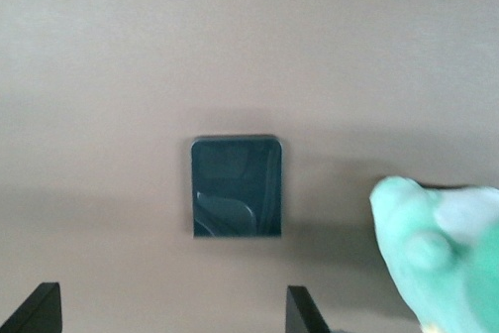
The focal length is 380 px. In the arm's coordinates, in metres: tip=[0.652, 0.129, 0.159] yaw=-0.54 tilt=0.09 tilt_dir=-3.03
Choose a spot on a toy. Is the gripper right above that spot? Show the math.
Toy: pixel (457, 273)
Going straight down, the gripper lands at: (201, 194)
Error right in the picture ≈ 0.148 m
Error up in the picture ≈ -0.016 m
Picture right, in the arm's axes = (cos(yaw), sin(yaw)) = (cos(-0.54), sin(-0.54)) = (0.858, -0.514)
Picture up, in the arm's axes = (-sin(yaw), cos(yaw)) = (0.514, 0.858)
Move = error right × picture right + error up × picture up = 0.148 × (0.858, -0.514) + (-0.016) × (0.514, 0.858) = (0.119, -0.090) m
New position = tip + move = (0.652, 0.129) + (0.119, -0.090) = (0.771, 0.039) m
Distance to move = √(0.119² + (-0.090)²) = 0.149 m
Lined up (within 0.02 m)? 0.149 ≥ 0.02, so no
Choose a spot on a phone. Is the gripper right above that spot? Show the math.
Phone: pixel (236, 185)
Going straight down, the gripper lands at: (201, 194)
Error right in the picture ≈ 0.029 m
Error up in the picture ≈ 0.007 m
Picture right, in the arm's axes = (cos(yaw), sin(yaw)) = (cos(-0.54), sin(-0.54)) = (0.858, -0.514)
Picture up, in the arm's axes = (-sin(yaw), cos(yaw)) = (0.514, 0.858)
Move = error right × picture right + error up × picture up = 0.029 × (0.858, -0.514) + 0.007 × (0.514, 0.858) = (0.028, -0.009) m
New position = tip + move = (0.652, 0.129) + (0.028, -0.009) = (0.680, 0.120) m
Distance to move = √(0.028² + (-0.009)²) = 0.029 m
Lined up (within 0.02 m)? 0.029 ≥ 0.02, so no
